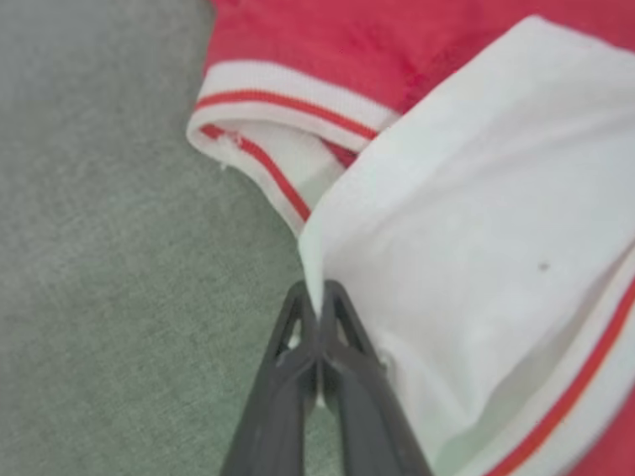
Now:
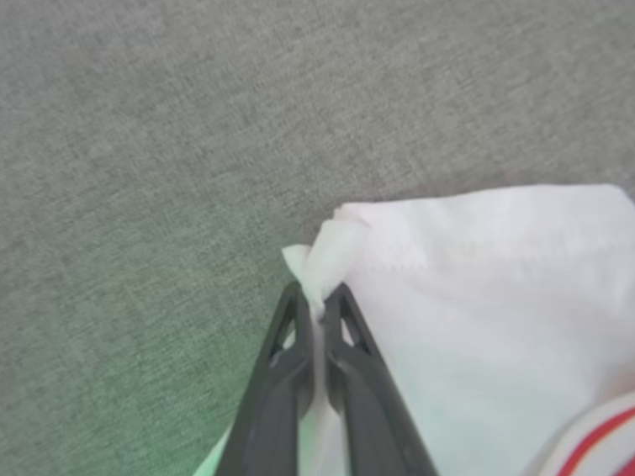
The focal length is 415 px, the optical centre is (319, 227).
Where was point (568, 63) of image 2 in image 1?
out of view
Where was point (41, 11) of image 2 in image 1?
out of view
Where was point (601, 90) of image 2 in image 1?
out of view
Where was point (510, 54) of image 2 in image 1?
out of view
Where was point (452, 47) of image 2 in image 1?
out of view
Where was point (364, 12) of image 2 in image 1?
out of view
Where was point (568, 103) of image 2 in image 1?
out of view
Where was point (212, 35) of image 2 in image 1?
out of view
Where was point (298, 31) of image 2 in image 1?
out of view
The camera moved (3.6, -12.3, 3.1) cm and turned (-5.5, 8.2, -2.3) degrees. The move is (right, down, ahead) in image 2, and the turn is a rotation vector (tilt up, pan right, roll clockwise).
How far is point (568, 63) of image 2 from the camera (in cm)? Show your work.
Match in image 1: out of view, so can't triangulate
Estimated depth ≈ 13.6 cm
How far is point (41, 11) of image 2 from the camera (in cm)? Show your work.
Match in image 1: out of view, so can't triangulate
Estimated depth ≈ 12.7 cm
